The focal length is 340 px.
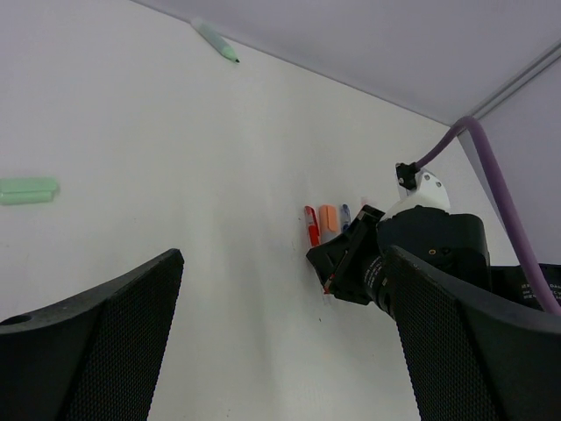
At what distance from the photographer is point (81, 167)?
35.6 cm

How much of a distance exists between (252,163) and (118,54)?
0.755ft

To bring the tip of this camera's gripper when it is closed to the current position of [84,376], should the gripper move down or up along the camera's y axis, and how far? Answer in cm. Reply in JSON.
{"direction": "down", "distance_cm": 1.9}

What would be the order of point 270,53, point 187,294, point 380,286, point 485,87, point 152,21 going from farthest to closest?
point 485,87, point 270,53, point 152,21, point 187,294, point 380,286

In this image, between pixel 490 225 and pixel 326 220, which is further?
pixel 490 225

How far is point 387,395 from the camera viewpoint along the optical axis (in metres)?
0.402

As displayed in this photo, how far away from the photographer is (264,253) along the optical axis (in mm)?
415

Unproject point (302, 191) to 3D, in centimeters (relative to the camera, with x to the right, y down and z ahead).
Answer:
(2.5, -3.0, 50.1)

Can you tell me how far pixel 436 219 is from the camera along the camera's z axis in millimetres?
238

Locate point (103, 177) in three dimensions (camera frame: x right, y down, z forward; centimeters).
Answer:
(-19.3, -3.7, 36.3)

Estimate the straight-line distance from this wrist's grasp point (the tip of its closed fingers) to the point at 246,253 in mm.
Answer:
259

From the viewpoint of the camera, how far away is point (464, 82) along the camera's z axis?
2.736 feet

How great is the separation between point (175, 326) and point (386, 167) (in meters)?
0.475

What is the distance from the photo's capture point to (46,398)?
0.068m

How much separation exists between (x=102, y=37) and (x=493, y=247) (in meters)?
0.781

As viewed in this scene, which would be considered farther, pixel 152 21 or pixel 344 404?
pixel 152 21

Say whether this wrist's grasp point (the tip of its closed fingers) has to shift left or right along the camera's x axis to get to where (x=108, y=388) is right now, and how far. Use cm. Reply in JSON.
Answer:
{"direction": "left", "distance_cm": 4.4}

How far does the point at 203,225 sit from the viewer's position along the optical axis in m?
0.393

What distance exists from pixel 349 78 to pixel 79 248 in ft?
2.161

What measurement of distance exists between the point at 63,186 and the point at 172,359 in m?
0.200

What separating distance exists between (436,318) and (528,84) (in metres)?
0.975

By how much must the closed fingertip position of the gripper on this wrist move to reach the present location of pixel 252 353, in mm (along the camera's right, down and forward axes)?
(-32, 125, 200)

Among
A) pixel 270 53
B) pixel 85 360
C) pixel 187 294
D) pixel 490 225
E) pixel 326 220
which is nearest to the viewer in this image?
pixel 85 360

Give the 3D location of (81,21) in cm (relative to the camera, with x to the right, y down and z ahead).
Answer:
(-27.3, -25.6, 45.6)

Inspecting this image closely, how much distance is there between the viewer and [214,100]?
505 mm

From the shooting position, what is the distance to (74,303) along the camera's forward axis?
0.089 meters
